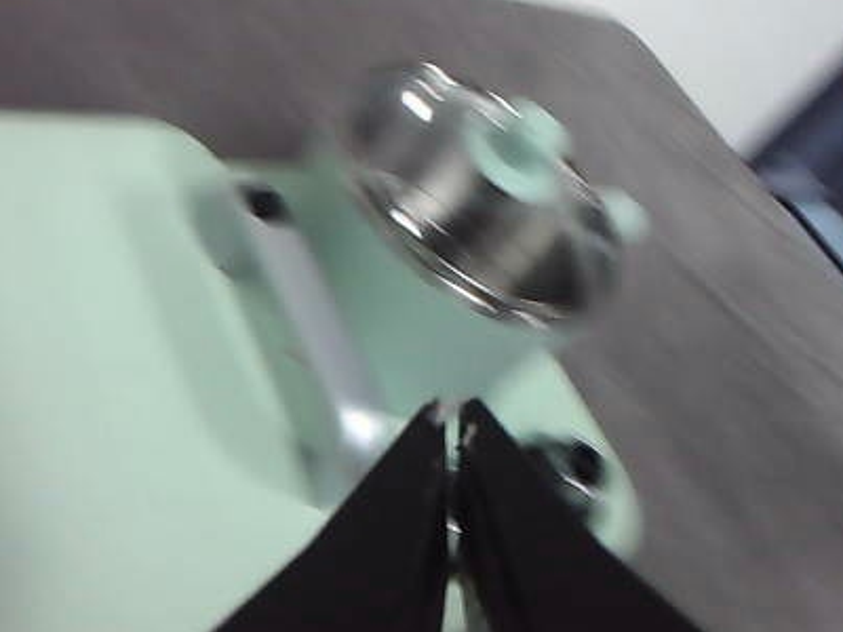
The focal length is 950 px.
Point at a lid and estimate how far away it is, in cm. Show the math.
Location: (462, 171)
Opposite edges: (365, 86), (604, 295)
Apparent span = √((604 − 365)² + (295 − 86)²) = 317 px
Real span ≈ 15.4 cm
Distance from the camera = focal length × real span ÷ apparent span = 950 × 15.4 ÷ 317 = 46.2 cm
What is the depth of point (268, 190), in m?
0.390
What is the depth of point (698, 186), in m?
0.949
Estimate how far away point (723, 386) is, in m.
0.728
